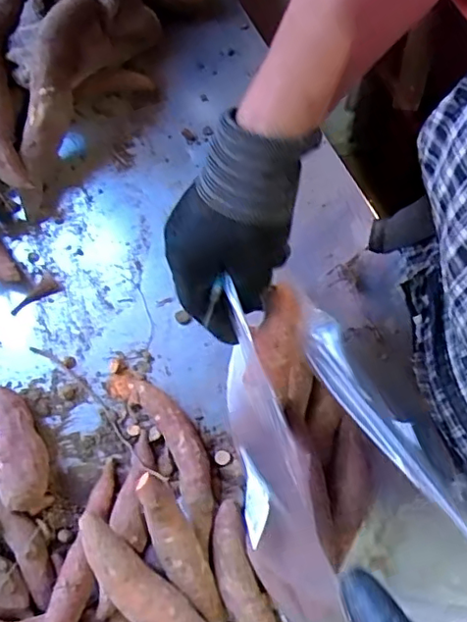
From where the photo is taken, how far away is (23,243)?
1.738ft

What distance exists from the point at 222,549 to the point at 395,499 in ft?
0.46

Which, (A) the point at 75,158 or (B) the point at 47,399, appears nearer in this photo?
(B) the point at 47,399

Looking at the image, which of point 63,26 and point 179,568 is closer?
point 179,568

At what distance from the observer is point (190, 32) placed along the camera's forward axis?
0.57 metres

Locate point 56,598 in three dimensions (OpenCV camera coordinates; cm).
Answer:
(-11.8, 19.2, 40.2)

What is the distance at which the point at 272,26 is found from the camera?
0.82 meters

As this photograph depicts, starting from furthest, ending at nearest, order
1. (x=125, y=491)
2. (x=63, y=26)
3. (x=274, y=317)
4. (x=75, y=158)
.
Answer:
1. (x=75, y=158)
2. (x=63, y=26)
3. (x=125, y=491)
4. (x=274, y=317)

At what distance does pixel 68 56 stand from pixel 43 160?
0.306ft

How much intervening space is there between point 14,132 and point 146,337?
0.698 feet

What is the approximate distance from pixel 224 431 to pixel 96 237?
0.672ft

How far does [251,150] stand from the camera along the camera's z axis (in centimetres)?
31.3

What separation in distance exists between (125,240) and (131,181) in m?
0.06

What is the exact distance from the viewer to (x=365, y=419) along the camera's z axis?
1.118 ft

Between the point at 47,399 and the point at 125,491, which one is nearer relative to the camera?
the point at 125,491

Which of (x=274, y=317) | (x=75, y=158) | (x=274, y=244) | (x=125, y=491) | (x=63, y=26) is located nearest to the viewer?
(x=274, y=244)

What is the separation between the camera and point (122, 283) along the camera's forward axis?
51.5cm

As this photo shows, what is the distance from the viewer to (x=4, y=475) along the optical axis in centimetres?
43.9

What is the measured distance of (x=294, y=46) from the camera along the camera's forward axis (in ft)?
1.06

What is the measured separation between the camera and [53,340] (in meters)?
0.51

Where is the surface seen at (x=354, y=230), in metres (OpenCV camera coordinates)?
(0.108, -0.072, 0.516)

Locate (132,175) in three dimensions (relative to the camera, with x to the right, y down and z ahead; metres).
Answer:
(-0.092, -0.125, 0.538)

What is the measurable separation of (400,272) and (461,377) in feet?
0.56
